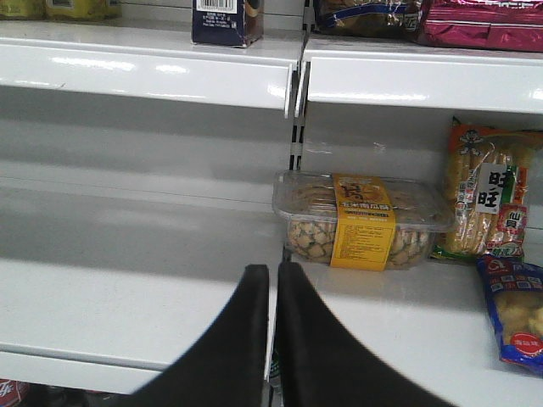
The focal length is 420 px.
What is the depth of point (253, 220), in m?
0.698
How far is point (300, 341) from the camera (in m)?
0.078
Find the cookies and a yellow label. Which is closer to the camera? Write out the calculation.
Cookies: at (226, 20), depth ≈ 31.8 cm
Yellow label: at (361, 220), depth ≈ 52.7 cm
Compare the depths: 31.8 < 52.7
Closer: cookies
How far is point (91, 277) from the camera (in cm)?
54.2
